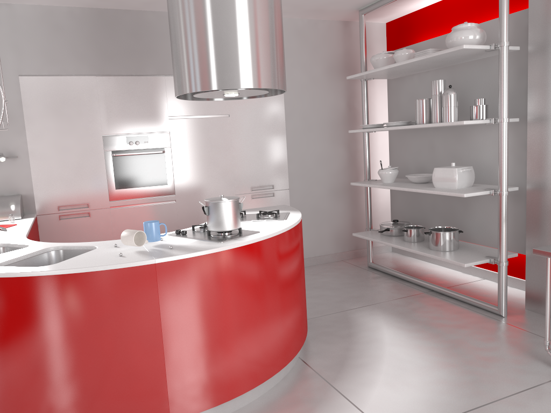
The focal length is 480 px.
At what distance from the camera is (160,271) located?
2.15m

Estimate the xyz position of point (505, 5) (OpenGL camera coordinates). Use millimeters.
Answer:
(1537, 1343, -3188)

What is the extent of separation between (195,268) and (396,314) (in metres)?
2.01

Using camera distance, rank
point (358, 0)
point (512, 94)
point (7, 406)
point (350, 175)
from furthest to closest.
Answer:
point (350, 175), point (358, 0), point (512, 94), point (7, 406)

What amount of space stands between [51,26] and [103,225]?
68.4 inches

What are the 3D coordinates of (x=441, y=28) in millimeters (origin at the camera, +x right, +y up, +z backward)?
(1589, 1708, -4568)

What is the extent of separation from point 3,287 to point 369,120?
165 inches

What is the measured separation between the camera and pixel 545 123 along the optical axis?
10.8 ft

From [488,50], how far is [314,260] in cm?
274

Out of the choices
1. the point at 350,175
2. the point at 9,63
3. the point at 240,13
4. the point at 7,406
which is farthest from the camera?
the point at 350,175

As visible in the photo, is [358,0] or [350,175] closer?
[358,0]

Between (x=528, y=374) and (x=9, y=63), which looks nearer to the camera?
(x=528, y=374)

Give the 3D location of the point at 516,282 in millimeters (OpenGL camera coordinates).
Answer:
(2057, -651, -4077)

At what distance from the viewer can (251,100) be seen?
188 inches

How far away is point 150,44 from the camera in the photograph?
14.2 feet

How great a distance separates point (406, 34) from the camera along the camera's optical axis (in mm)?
5023

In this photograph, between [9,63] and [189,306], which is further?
[9,63]

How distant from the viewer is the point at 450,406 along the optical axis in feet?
7.87

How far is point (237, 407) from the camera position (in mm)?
2477

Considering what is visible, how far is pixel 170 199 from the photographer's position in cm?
454

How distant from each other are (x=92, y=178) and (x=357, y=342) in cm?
267

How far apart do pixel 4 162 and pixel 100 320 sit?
2.53 metres

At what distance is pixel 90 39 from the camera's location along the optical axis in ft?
13.5
